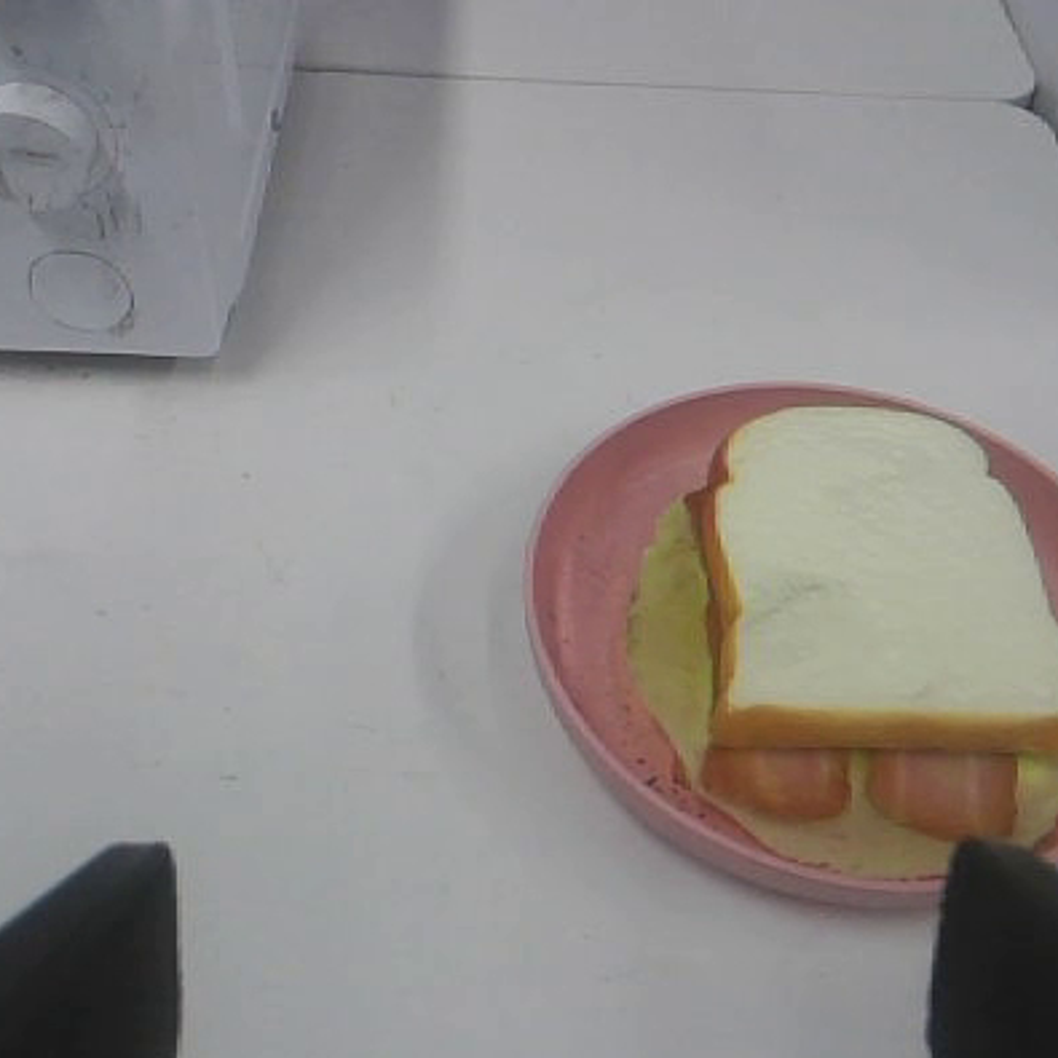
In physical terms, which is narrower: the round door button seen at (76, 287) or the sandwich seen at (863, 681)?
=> round door button
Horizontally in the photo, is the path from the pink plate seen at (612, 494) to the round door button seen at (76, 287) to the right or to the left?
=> left
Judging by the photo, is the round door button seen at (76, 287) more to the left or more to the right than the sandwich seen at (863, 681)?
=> left
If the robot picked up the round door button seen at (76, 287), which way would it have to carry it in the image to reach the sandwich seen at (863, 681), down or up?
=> down
